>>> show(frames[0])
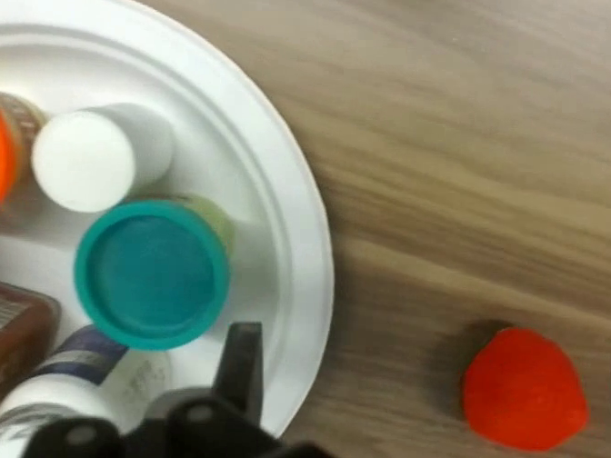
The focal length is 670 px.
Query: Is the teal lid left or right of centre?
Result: left
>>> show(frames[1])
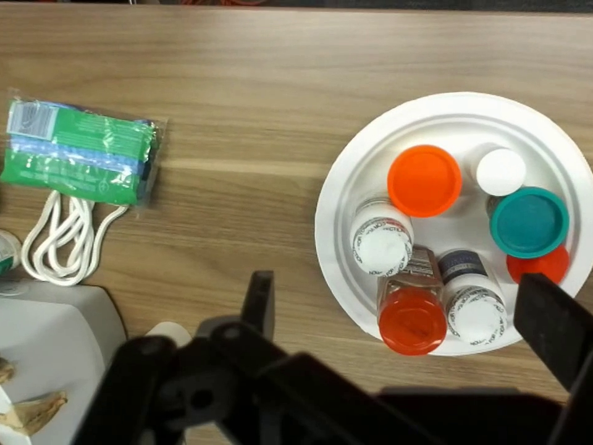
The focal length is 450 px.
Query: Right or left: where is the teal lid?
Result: right
